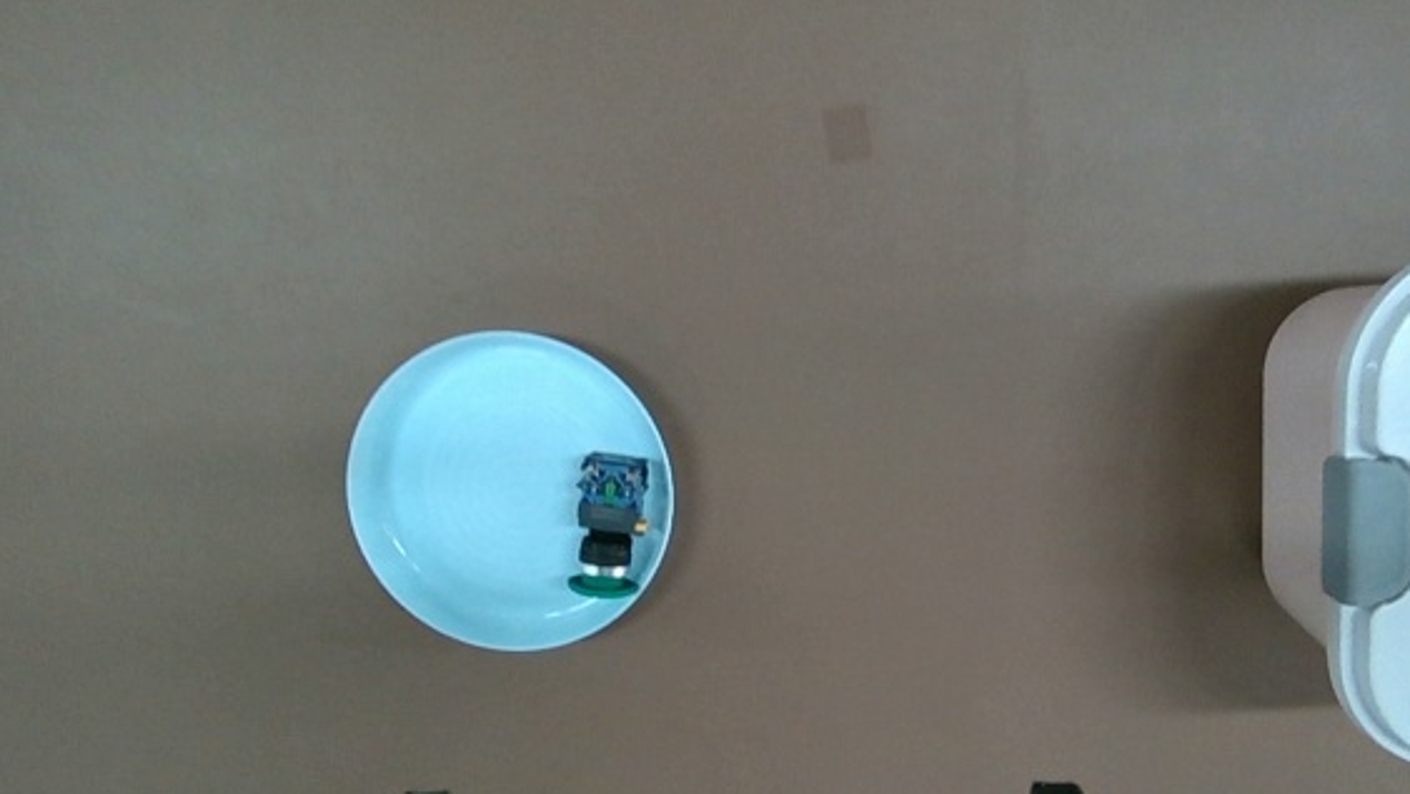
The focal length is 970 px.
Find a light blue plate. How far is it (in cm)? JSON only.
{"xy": [469, 444], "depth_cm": 55.6}
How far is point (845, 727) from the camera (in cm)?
58.7
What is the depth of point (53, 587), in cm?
57.0
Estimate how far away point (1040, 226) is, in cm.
53.6
